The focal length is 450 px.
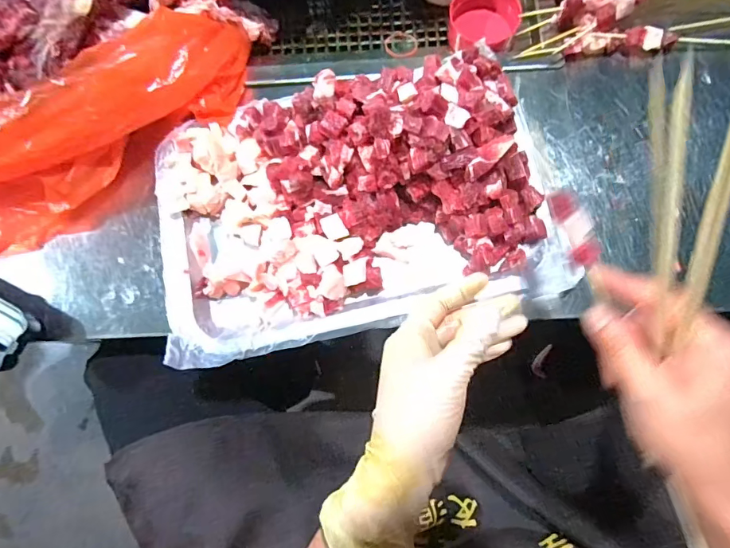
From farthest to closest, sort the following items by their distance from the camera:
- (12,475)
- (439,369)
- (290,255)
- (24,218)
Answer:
1. (12,475)
2. (24,218)
3. (290,255)
4. (439,369)

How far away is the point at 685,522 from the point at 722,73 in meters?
0.374

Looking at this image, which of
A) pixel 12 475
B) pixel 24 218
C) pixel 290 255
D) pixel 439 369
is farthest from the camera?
pixel 12 475

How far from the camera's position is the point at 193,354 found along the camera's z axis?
13.65 inches

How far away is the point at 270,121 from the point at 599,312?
0.276 m

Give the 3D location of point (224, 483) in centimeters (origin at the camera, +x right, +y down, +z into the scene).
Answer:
(-11.9, 17.9, 38.9)

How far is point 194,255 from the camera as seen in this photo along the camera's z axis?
377 mm

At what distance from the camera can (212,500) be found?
1.243ft

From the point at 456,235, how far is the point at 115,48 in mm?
292

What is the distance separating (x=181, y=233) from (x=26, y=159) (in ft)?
0.409

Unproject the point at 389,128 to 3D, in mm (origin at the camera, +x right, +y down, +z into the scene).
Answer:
(19, -106, 323)

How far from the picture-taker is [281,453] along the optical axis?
426 millimetres

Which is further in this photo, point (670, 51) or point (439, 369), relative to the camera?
point (670, 51)

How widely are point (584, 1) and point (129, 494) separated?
579mm

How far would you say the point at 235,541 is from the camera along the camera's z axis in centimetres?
36.6

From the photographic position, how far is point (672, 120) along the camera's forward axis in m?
0.380

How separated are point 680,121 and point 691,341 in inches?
9.87

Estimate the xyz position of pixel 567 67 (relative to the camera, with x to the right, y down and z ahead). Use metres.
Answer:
(0.185, -0.189, 0.397)

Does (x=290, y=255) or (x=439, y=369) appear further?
(x=290, y=255)

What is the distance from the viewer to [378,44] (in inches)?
17.36

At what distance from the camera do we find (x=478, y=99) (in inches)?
13.26

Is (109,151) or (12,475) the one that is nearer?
(109,151)

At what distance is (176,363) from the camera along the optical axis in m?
0.336
